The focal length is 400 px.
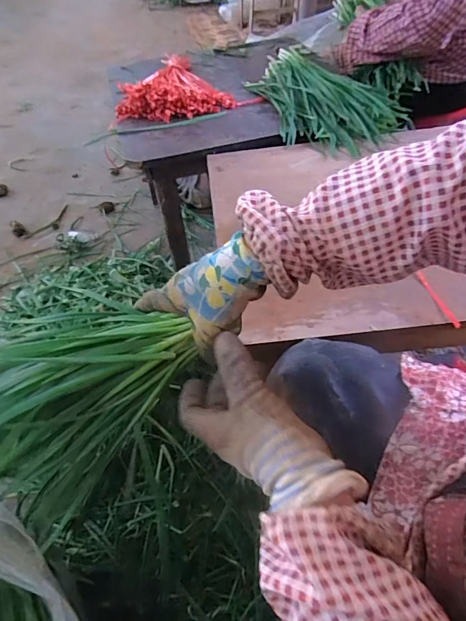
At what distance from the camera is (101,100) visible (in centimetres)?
176.1

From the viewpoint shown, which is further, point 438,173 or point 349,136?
point 349,136

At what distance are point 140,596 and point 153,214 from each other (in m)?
1.014

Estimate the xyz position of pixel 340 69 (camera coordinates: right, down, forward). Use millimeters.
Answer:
(308, -693, 1165)

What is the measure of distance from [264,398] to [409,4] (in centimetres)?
90.8

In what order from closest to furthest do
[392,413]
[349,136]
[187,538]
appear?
1. [392,413]
2. [187,538]
3. [349,136]

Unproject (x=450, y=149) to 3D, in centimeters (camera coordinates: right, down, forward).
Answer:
(14.5, -10.8, 27.4)

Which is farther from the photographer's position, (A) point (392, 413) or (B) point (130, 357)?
(A) point (392, 413)

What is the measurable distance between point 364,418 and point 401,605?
0.204 m

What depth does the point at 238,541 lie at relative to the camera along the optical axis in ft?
2.169

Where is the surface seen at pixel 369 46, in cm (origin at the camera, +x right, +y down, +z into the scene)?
(30.7, -59.8, 92.1)

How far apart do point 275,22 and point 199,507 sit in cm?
240.4

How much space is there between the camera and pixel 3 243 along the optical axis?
120.5 centimetres

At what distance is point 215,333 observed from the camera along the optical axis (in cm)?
33.8

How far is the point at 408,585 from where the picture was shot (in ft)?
0.746

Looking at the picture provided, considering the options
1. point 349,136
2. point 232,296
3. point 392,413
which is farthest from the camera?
point 349,136

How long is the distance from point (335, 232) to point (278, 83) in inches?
27.97

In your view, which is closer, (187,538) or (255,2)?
(187,538)

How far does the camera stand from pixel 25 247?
1187mm

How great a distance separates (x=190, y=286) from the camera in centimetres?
34.3

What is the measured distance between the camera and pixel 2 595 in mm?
406

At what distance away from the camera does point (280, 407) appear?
0.940ft

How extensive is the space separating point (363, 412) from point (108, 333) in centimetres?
26.4
